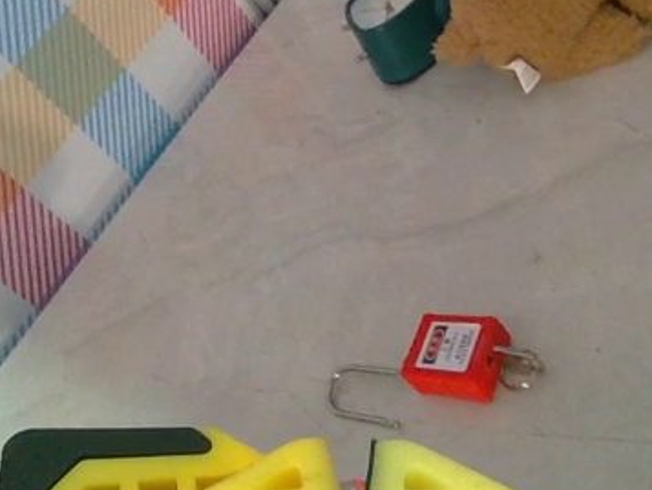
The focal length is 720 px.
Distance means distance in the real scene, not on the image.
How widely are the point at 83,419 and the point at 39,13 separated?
0.424 metres

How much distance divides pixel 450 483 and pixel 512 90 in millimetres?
459

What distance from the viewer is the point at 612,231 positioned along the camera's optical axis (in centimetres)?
37.7

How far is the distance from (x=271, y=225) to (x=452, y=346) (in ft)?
0.787

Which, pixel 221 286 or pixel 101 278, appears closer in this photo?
pixel 221 286

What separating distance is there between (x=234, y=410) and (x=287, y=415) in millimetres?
46

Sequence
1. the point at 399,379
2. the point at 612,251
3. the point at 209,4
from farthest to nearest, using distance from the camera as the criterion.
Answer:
the point at 209,4, the point at 399,379, the point at 612,251

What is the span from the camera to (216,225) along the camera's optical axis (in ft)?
2.019

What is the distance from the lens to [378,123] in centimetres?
57.1

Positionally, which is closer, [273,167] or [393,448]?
[393,448]

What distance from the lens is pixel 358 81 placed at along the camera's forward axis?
635 mm

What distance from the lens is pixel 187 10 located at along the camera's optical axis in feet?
2.780

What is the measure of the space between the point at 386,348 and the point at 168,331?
0.209 metres

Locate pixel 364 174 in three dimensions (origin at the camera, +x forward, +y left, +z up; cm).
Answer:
(53.8, -2.9, 5.3)

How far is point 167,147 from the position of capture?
2.575ft

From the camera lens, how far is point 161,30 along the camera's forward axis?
0.826 metres

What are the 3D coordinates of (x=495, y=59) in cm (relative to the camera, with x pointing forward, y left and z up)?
(46.9, -11.3, 12.3)

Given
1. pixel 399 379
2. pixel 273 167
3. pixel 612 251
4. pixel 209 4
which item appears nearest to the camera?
pixel 612 251

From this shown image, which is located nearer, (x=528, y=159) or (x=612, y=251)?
(x=612, y=251)

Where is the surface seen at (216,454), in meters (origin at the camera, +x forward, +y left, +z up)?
(0.150, 0.022, -0.043)

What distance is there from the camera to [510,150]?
46.2 centimetres

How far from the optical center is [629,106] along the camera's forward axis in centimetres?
42.5

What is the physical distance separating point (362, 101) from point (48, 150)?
0.350 m
